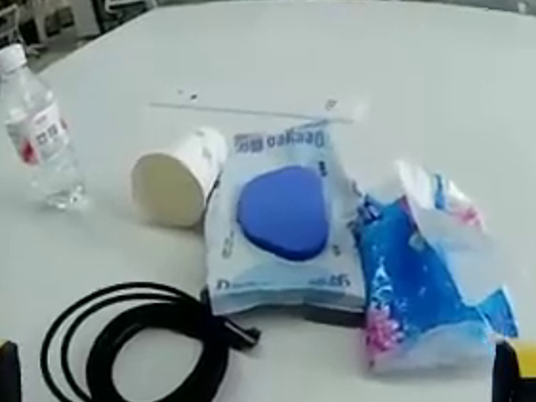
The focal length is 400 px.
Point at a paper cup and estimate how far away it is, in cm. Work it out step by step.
Position in the image: (172, 180)
Endpoints: (155, 223), (191, 133)
Apparent size = √((191 − 155)² + (223 − 133)²) = 97 px
Physical size ≈ 8.9 cm
Distance = focal length × physical size / apparent size = 400 × 8.9 / 97 = 36.7 cm
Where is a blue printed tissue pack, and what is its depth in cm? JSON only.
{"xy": [439, 313], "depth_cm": 19.8}
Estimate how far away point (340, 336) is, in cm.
25.0
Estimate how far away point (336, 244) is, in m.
0.30
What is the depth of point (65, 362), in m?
0.24
